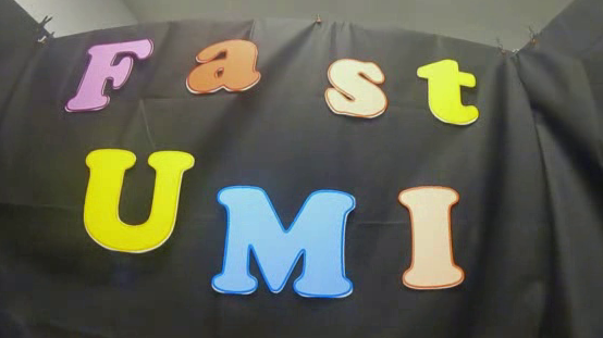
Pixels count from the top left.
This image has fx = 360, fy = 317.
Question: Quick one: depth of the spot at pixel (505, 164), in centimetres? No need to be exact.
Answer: 94 centimeters or so.

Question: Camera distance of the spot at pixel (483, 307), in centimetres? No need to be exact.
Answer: The depth is 76 centimeters.

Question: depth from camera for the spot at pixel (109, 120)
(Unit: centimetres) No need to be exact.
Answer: Estimated at 94 centimeters.

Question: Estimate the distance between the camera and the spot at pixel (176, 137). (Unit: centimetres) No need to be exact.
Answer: 95 centimeters or so.

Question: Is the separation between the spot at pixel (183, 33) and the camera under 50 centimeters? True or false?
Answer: False

